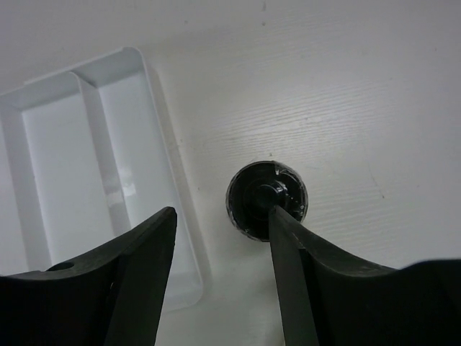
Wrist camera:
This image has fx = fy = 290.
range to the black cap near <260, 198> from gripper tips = 50 mm.
